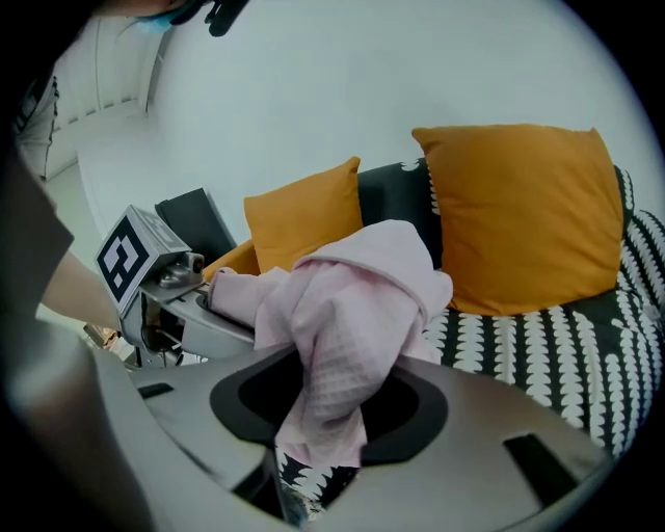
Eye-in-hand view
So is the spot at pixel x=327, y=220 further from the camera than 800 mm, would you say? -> Nope.
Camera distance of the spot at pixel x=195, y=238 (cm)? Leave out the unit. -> 103.8
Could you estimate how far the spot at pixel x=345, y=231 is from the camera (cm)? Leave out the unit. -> 37.5
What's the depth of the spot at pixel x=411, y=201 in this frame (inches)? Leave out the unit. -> 14.0
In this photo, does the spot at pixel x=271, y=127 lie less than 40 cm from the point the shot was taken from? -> Nope.
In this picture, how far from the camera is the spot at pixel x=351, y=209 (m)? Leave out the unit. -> 0.363
